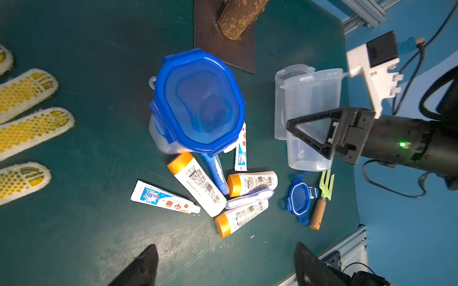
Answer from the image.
range to the lidded jar at x=197, y=101 from gripper tips	11.3 cm
